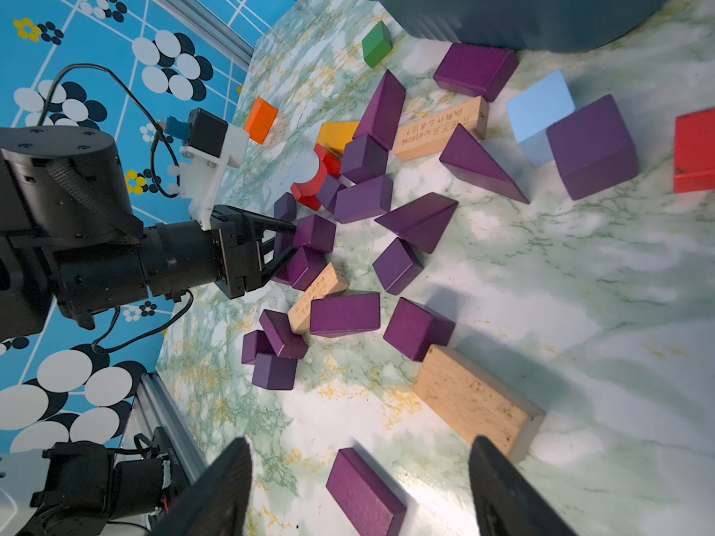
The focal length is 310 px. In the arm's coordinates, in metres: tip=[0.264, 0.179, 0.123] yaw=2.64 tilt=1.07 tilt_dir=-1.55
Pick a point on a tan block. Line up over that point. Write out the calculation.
Tan block: pixel (463, 393)
Where the gripper would land: (493, 440)
Gap right in the picture ≈ -0.001 m
Gap up in the picture ≈ 0.021 m
Picture right, in the arm's axes = (cos(yaw), sin(yaw)) = (cos(2.64), sin(2.64)) = (-0.877, 0.481)
Picture up, in the arm's axes = (-sin(yaw), cos(yaw)) = (-0.481, -0.877)
Move = gap right × picture right + gap up × picture up = -0.001 × (-0.877, 0.481) + 0.021 × (-0.481, -0.877) = (-0.009, -0.019) m
New position = tip + move = (0.264, 0.179) + (-0.009, -0.019) = (0.255, 0.160) m
Distance to move = √((-0.009)² + (-0.019)²) = 0.021 m
Lined up to begin with (within 0.02 m)? 0.021 ≥ 0.02, so no
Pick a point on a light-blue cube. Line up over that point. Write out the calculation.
Light-blue cube: pixel (545, 102)
Where the gripper would land: (493, 440)
Gap right in the picture ≈ 0.066 m
Gap up in the picture ≈ 0.159 m
Picture right, in the arm's axes = (cos(yaw), sin(yaw)) = (cos(2.64), sin(2.64)) = (-0.877, 0.481)
Picture up, in the arm's axes = (-sin(yaw), cos(yaw)) = (-0.481, -0.877)
Move = gap right × picture right + gap up × picture up = 0.066 × (-0.877, 0.481) + 0.159 × (-0.481, -0.877) = (-0.134, -0.108) m
New position = tip + move = (0.264, 0.179) + (-0.134, -0.108) = (0.130, 0.071) m
Distance to move = √((-0.134)² + (-0.108)²) = 0.172 m
Lined up to begin with (within 0.02 m)? 0.172 ≥ 0.02, so no
